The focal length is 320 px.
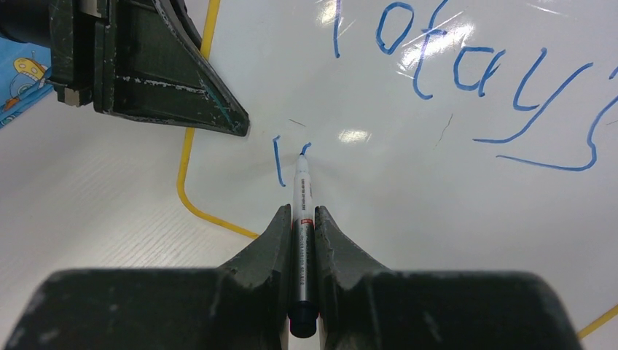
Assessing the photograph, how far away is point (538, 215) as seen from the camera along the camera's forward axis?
0.20 metres

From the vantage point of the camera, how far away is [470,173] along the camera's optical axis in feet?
0.65

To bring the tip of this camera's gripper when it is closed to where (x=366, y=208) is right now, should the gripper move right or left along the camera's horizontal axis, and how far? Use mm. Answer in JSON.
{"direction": "right", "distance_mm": 44}

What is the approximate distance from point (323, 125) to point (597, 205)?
0.569 feet

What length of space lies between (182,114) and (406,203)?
0.527ft

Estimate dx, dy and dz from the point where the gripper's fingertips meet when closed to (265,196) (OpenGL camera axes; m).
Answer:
(-0.030, 0.001, -0.092)

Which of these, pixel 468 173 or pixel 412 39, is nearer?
pixel 412 39

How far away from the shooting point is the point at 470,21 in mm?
159

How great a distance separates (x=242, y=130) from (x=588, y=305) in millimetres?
277

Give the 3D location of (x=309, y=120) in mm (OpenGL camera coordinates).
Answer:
(1, 36, -203)

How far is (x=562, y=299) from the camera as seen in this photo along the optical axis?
229mm

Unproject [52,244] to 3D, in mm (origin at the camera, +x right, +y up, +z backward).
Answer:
(-203, -54, -248)

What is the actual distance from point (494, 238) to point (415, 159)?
8.2 centimetres

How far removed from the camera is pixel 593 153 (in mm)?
176

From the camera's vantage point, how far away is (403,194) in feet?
0.71

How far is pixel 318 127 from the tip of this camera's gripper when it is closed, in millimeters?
73

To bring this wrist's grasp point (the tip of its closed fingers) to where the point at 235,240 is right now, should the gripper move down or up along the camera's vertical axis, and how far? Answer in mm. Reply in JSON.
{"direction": "down", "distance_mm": 41}

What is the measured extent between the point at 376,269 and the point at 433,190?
15.0cm

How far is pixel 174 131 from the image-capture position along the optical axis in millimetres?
304

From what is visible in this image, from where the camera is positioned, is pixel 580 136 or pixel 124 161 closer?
pixel 580 136

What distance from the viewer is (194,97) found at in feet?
0.65

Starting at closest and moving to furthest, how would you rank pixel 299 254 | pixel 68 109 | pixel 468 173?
pixel 299 254 < pixel 468 173 < pixel 68 109

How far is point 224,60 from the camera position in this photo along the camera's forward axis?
0.637 ft

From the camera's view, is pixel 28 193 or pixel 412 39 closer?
pixel 412 39

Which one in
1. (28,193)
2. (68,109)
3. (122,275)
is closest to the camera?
(122,275)

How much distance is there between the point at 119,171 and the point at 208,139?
0.361ft

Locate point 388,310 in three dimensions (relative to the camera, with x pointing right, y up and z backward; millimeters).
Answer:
(8, -14, -33)
